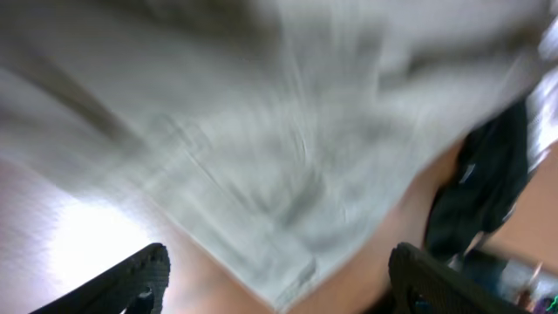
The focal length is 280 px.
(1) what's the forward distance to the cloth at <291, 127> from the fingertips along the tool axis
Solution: 14.5 cm
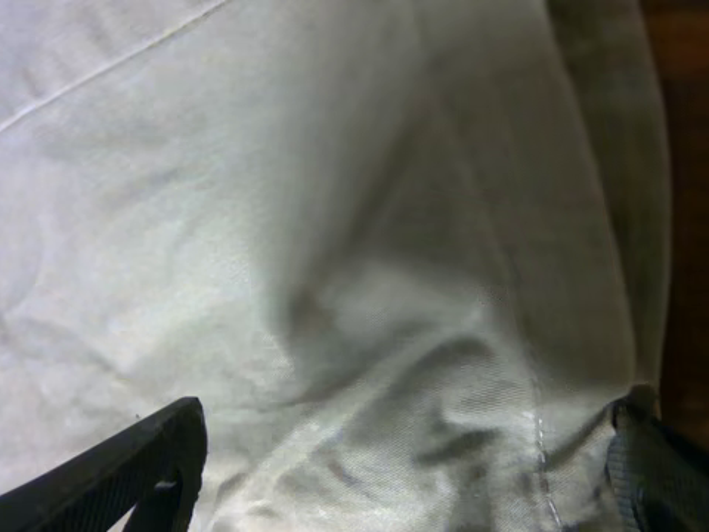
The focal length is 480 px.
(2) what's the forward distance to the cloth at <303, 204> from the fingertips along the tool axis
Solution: 3.1 cm
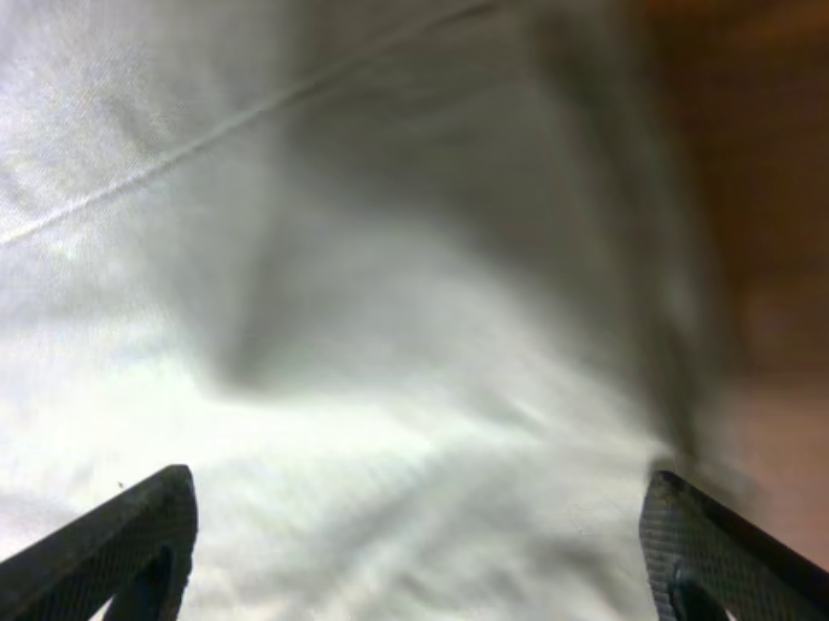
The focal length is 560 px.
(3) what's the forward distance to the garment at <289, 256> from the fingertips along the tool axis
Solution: 3.6 cm
